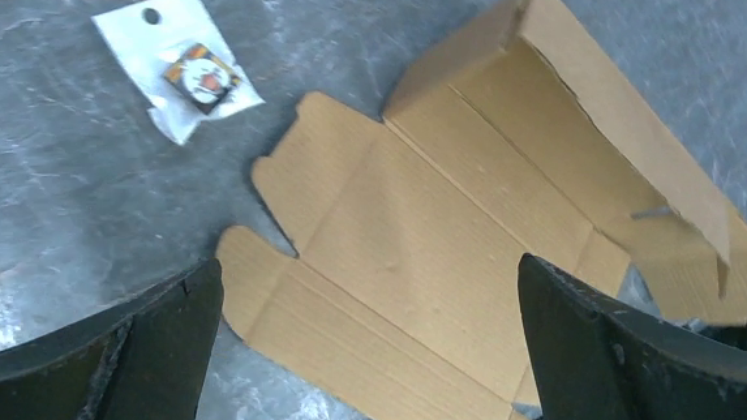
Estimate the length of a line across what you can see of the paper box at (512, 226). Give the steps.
True span ≈ 23.0 cm
Edge pixels: (290, 370), (665, 128)
Span in the image = √((665 - 290)² + (370 - 128)²) = 446 px
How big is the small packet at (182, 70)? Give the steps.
True span ≈ 6.1 cm
Edge pixels: (142, 1), (212, 119)
Span in the image = √((212 - 142)² + (119 - 1)²) = 137 px
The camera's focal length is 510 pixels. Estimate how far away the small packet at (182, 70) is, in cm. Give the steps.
Depth = focal length × true span / span in the image = 510 × 6.1 / 137 = 22.7 cm
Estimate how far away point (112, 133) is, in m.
0.228
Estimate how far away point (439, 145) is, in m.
0.306
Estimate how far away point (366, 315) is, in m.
0.278
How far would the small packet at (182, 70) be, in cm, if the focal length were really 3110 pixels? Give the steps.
Depth = focal length × true span / span in the image = 3110 × 6.1 / 137 = 138.5 cm
